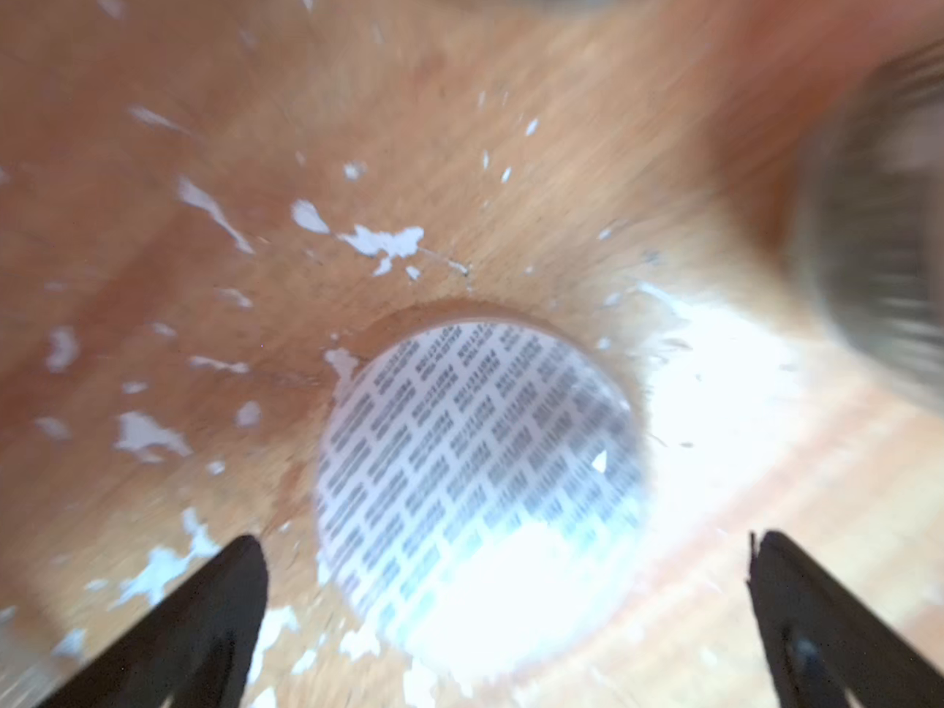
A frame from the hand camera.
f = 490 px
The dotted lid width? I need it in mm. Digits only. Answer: 86
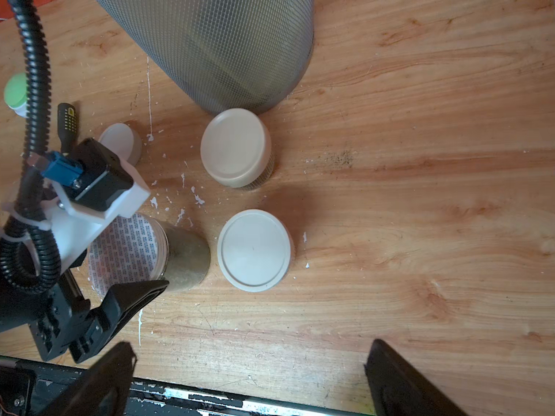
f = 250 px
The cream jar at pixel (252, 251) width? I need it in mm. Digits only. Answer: 80
